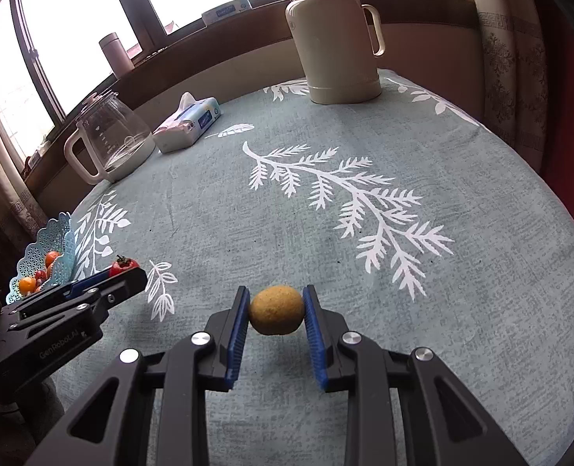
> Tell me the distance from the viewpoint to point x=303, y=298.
0.118 m
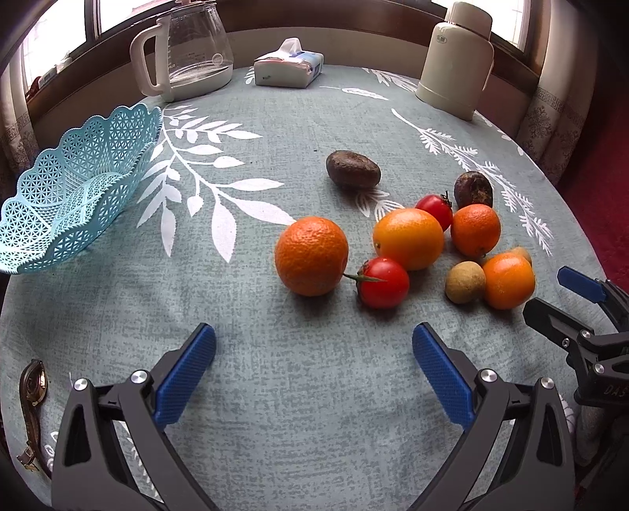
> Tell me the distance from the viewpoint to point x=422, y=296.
0.131 m
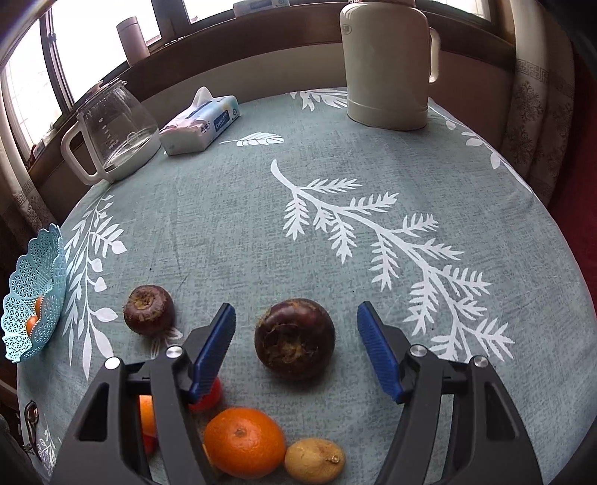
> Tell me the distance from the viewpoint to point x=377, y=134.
0.244 m
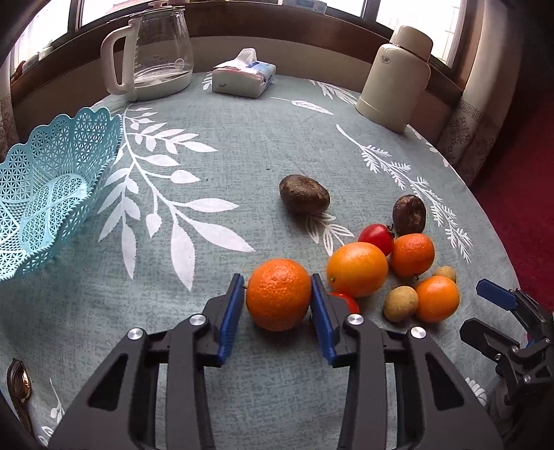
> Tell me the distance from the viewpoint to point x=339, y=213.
0.186 m
